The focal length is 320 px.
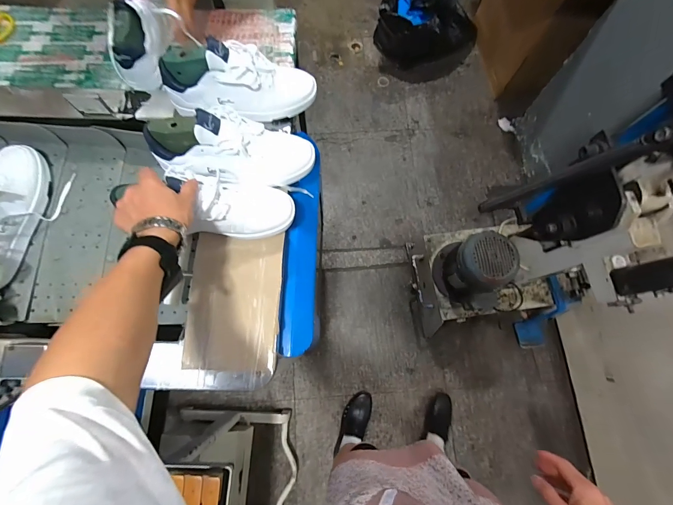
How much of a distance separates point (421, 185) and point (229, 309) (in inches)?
45.65

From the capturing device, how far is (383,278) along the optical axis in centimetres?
137.0

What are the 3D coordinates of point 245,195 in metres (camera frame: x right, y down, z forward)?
(-0.158, -0.099, 0.548)

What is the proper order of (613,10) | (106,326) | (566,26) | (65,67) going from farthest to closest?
(566,26) → (613,10) → (65,67) → (106,326)

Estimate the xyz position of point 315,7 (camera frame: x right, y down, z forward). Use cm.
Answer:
(-11.4, -132.8, 171.6)

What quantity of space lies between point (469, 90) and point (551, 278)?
106.6 cm

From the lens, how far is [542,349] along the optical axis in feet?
4.180

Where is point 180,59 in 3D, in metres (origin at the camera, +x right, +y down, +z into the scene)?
(-0.277, -0.342, 0.562)

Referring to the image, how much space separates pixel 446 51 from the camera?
1.685m

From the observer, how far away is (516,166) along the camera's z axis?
1.518 metres

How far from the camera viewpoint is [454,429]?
121.5cm

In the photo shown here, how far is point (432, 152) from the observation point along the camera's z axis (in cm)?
150.7

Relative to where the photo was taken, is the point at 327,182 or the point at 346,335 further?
the point at 327,182

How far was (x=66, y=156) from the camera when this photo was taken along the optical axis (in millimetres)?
681

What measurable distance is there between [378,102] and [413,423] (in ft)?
4.778

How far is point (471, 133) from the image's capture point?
5.093ft

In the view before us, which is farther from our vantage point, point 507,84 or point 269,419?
point 507,84

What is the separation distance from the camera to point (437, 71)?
1660mm

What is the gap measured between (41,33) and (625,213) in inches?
55.59

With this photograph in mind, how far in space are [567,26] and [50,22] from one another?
5.704 ft

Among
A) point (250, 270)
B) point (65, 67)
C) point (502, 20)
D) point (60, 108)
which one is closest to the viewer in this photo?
point (250, 270)

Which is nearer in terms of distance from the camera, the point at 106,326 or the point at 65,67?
the point at 106,326

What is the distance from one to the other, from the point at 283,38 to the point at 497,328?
1273mm
